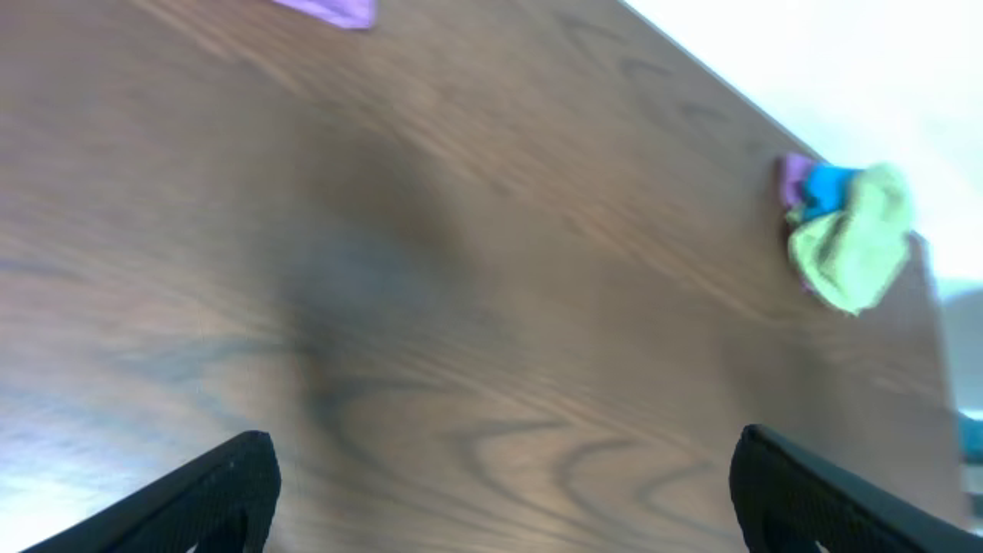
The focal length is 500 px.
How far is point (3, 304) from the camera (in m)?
0.27
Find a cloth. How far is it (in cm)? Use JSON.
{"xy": [848, 246], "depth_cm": 63.5}
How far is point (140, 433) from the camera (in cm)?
28.4
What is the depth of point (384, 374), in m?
0.36
